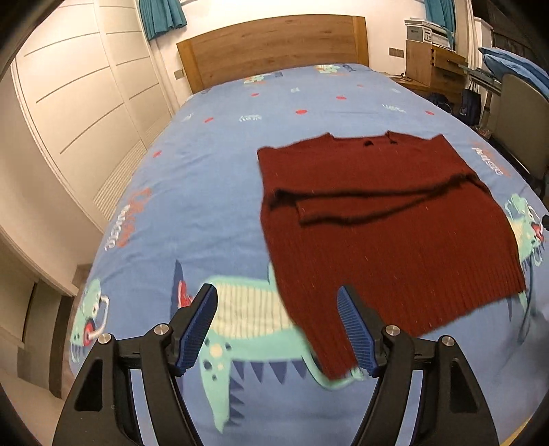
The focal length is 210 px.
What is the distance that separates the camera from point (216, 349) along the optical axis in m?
0.241

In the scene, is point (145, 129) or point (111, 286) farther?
point (145, 129)

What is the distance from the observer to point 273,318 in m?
0.261

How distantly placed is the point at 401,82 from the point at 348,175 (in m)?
1.584

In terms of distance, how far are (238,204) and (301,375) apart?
313 millimetres

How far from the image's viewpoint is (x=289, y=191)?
35.5 centimetres

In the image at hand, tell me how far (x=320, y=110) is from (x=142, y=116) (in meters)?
1.300

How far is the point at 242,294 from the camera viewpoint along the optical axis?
0.291 m

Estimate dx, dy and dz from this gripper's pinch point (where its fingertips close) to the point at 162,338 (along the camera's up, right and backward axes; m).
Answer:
(-0.008, -0.045, 0.064)

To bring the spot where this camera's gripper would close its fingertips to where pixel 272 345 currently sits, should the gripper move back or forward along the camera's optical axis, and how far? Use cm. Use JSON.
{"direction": "forward", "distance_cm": 10.6}

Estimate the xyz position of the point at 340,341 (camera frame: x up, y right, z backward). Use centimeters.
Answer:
(-13.4, 7.8, -22.3)

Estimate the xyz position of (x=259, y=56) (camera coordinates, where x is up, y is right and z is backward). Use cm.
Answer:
(142.9, -14.1, -128.1)

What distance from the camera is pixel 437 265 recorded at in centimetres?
25.0

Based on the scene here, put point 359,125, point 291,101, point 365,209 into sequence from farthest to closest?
point 291,101, point 359,125, point 365,209

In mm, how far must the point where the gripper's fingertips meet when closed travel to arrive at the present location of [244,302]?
173

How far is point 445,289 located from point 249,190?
1.302 feet

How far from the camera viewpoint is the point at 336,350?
0.217 meters

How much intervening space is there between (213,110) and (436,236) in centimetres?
100.5

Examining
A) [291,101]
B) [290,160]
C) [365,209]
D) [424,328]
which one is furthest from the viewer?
[291,101]

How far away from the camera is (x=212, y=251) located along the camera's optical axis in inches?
13.77

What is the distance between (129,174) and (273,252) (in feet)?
4.015

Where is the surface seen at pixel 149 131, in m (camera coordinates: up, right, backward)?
(0.745, -0.948, -1.236)

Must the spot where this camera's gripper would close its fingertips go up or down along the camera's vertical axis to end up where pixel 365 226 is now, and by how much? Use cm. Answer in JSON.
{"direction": "up", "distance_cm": 4.1}

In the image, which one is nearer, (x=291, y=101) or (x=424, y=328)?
(x=424, y=328)

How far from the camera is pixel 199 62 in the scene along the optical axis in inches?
50.33

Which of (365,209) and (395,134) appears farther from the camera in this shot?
(395,134)

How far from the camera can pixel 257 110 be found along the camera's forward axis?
2.411 feet
